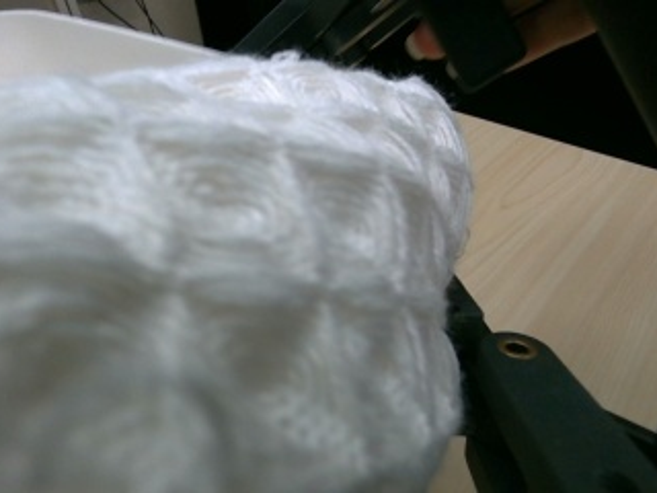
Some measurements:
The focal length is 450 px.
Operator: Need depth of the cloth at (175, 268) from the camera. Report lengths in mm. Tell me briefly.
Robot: Approximately 52mm.
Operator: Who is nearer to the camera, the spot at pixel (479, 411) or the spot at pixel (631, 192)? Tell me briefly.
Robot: Closer: the spot at pixel (479, 411)
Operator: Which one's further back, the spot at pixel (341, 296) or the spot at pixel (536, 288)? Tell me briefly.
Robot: The spot at pixel (536, 288) is farther.
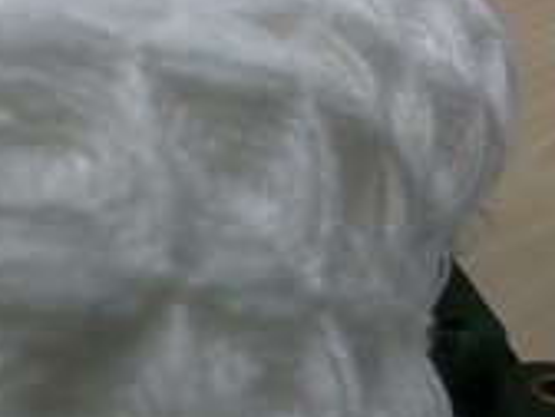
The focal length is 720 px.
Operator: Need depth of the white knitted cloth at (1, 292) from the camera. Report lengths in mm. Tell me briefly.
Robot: Approximately 48mm.
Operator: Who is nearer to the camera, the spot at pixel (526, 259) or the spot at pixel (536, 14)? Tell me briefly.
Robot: Closer: the spot at pixel (526, 259)
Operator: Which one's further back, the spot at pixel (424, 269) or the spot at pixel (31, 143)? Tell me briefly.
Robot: The spot at pixel (424, 269) is farther.
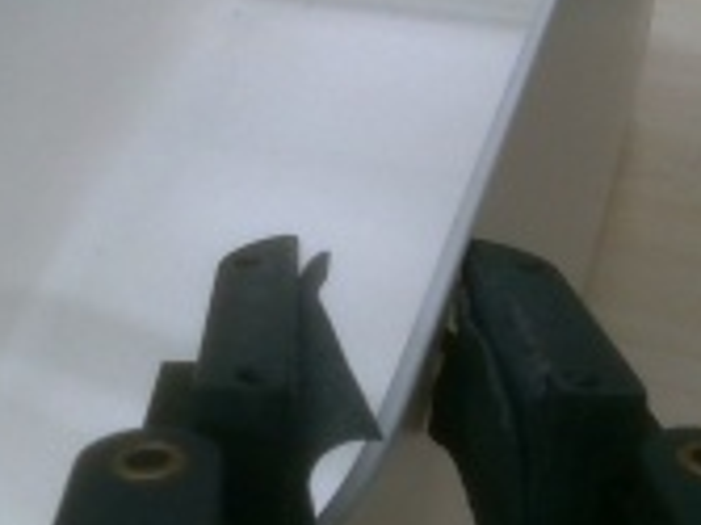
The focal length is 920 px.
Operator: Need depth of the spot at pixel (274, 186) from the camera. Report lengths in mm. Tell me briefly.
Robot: Approximately 291mm.
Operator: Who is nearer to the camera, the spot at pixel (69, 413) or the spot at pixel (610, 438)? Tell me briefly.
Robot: Closer: the spot at pixel (610, 438)
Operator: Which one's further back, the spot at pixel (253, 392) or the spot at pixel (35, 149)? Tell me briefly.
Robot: The spot at pixel (35, 149) is farther.
